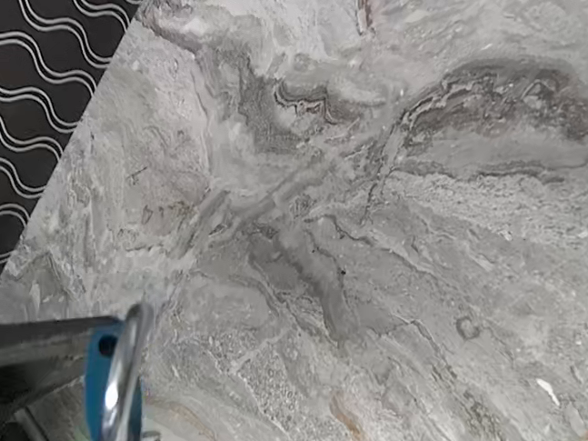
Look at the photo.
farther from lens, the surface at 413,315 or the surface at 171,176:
surface at 171,176
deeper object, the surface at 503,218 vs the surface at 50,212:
surface at 50,212
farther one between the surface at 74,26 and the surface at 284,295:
surface at 74,26
